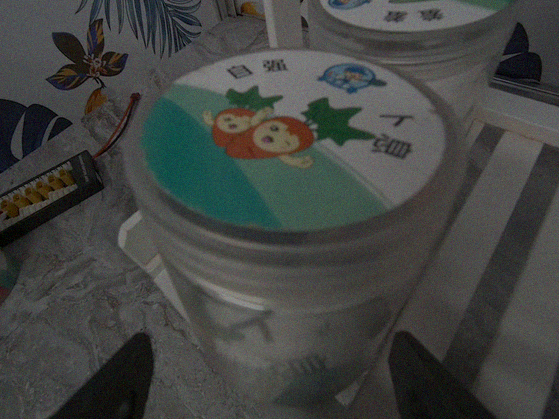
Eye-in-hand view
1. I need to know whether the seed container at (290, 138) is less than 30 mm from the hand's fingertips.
No.
